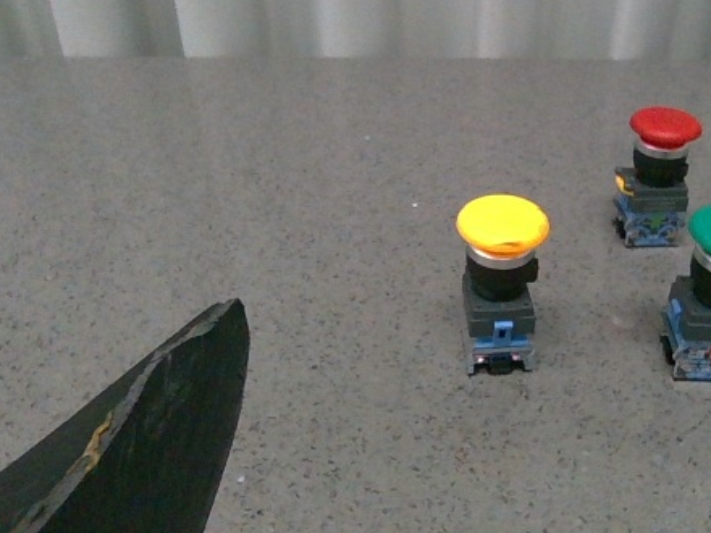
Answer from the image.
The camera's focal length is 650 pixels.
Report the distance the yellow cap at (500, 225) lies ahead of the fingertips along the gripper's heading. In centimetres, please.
approximately 14.6 cm
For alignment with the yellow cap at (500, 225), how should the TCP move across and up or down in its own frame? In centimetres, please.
1.5 cm right, then 8.2 cm down
